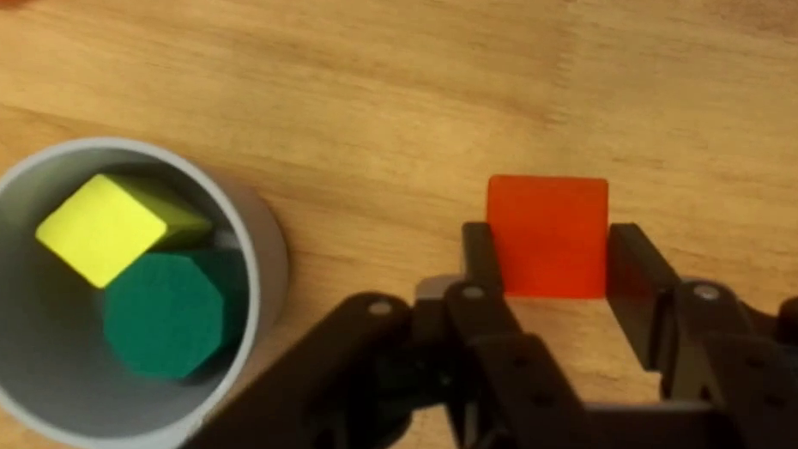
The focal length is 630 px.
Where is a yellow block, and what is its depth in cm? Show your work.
Position in the image: (103, 231)
Edge pixels: (75, 272), (166, 190)
Span in pixels = sqrt((166 - 75)^2 + (272 - 190)^2) = 122 px
Physical span: about 3.7 cm
Depth = focal length * physical span / span in pixels = 630 * 3.7 / 122 = 19.1 cm
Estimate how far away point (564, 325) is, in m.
0.23
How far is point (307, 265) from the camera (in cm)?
23.1
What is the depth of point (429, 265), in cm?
23.0
